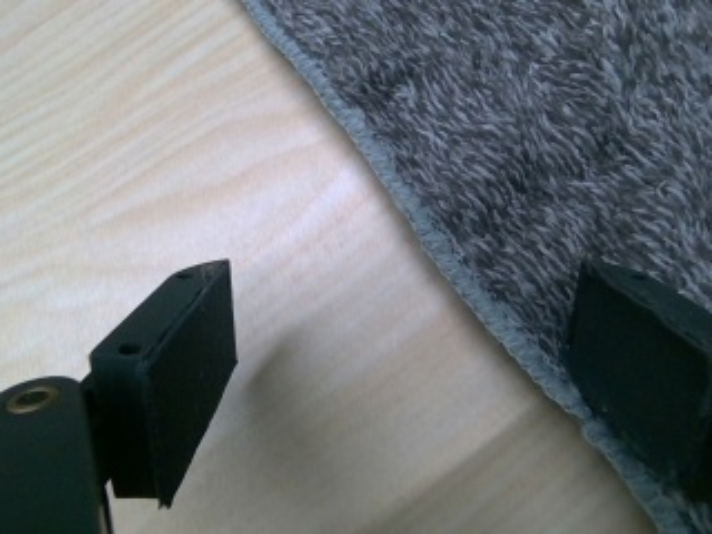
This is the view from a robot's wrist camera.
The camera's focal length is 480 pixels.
Kindly provide the distance between point (x=653, y=185) and point (x=47, y=85). Measure in m. 0.174 meters
Checking: how far is point (x=463, y=330) from my camera right now (m)? 0.110 meters
Looking at this photo, is point (x=653, y=185) or point (x=47, y=85) farther from where the picture was taken? point (x=47, y=85)
